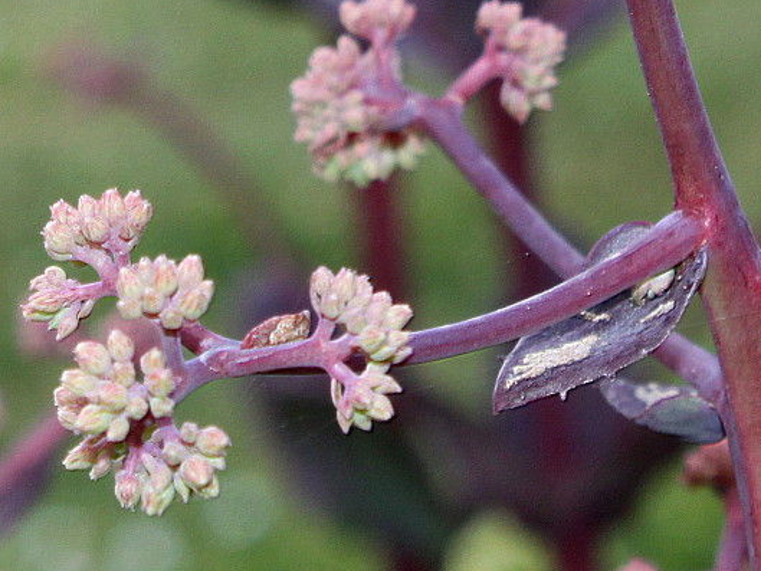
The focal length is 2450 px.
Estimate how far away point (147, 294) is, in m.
0.246
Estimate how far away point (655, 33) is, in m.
0.251
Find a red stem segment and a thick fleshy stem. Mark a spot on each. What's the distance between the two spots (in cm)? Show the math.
Red stem segment: pixel (563, 294), depth ~ 25.2 cm
Thick fleshy stem: pixel (544, 232), depth ~ 29.0 cm
Difference across the image ~ 0.3 cm
Depth difference = 29.0 - 25.2 = 3.8 cm
Distance = sqrt(difference across the image**2 + depth difference**2) = sqrt(0.3**2 + 3.8**2) = 3.8 cm
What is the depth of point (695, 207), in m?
0.256
